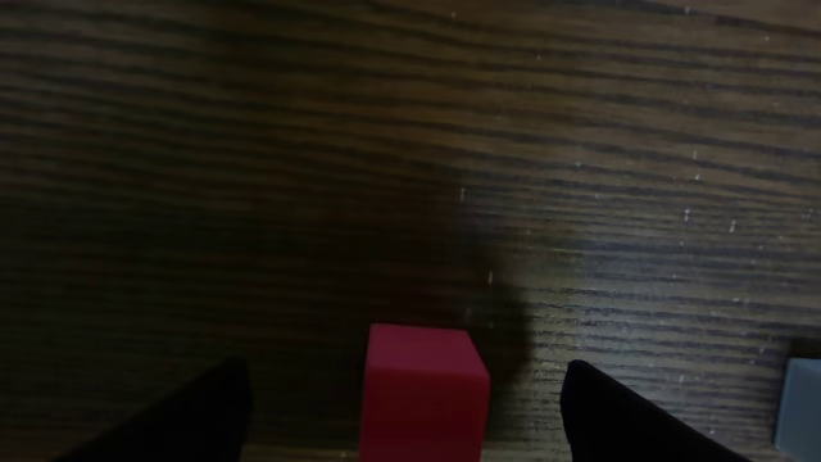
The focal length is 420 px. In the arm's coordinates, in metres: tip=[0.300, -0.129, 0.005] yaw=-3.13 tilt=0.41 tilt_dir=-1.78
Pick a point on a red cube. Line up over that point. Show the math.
Red cube: pixel (423, 410)
Going straight down, the gripper lands at: (402, 385)
Gap right in the picture ≈ 0.004 m
Gap up in the picture ≈ 0.000 m
Picture right, in the arm's axes = (cos(yaw), sin(yaw)) = (cos(-3.13), sin(-3.13)) = (-1.000, -0.012)
Picture up, in the arm's axes = (-sin(yaw), cos(yaw)) = (0.012, -1.000)
Move = gap right × picture right + gap up × picture up = 0.004 × (-1.000, -0.012) + 0.000 × (0.012, -1.000) = (-0.004, 0.000) m
Target = tip + move = (0.300, -0.129) + (-0.004, 0.000) = (0.296, -0.129) m
Length of the move = √((-0.004)² + 0.000²) = 0.004 m
Lined up before the move (within 0.02 m)? 0.004 < 0.02, so yes
